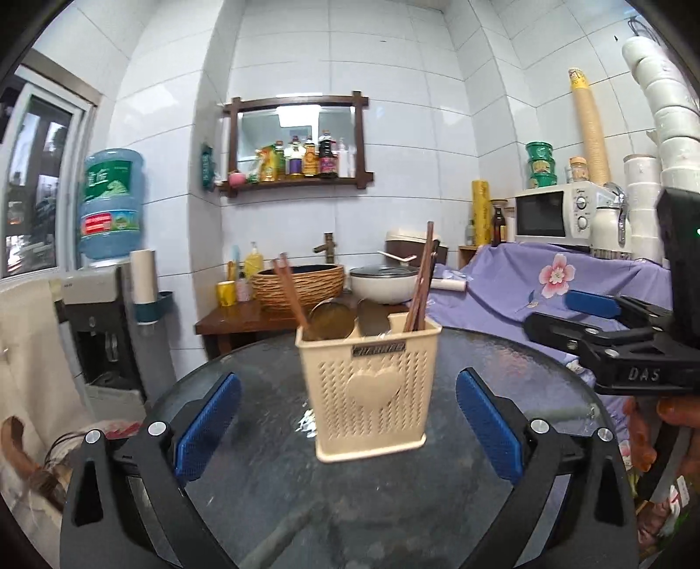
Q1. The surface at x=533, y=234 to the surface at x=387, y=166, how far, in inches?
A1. The distance from the surface at x=533, y=234 to the surface at x=387, y=166 is 31.8 inches.

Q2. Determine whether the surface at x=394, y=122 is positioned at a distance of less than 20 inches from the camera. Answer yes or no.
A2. No.

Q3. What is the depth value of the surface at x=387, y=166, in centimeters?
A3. The depth of the surface at x=387, y=166 is 130.6 centimeters.

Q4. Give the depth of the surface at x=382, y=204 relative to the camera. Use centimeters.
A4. The surface at x=382, y=204 is at a depth of 133.9 centimeters.

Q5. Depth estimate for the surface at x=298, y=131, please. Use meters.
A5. From the viewpoint of this photo, the surface at x=298, y=131 is 1.208 meters away.

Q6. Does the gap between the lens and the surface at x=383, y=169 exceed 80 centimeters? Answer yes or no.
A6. Yes.

